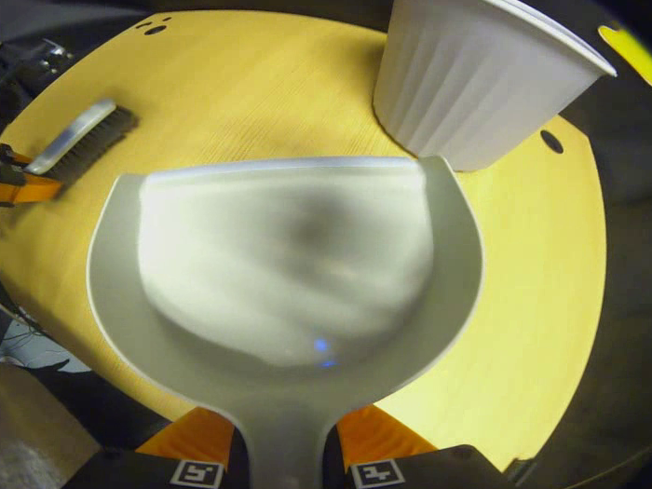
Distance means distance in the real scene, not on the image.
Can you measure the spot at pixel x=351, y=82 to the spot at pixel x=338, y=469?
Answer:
Roughly 383 millimeters.
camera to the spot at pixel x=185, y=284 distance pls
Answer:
That's 158 millimeters.
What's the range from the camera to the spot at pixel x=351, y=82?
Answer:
Maybe 307 millimeters.
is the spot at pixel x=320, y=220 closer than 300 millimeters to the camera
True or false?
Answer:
true
